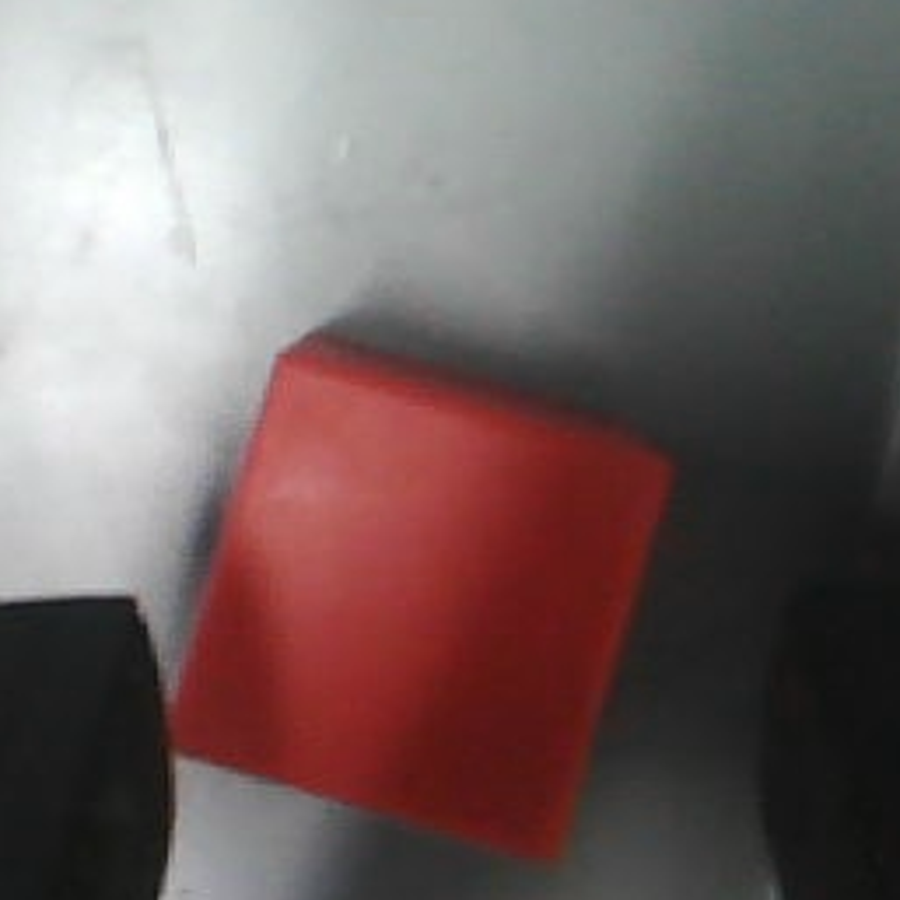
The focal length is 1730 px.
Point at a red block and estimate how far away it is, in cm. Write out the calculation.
Pixel: (439, 541)
Opposite edges: (358, 802), (483, 390)
Size in pixels = sqrt((483 - 358)^2 + (802 - 390)^2) = 431 px
Actual size ≈ 3.6 cm
Distance from the camera = focal length * actual size / size in pixels = 1730 * 3.6 / 431 = 14.5 cm
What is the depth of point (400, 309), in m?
0.18
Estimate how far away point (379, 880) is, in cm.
18.3
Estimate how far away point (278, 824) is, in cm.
18.3
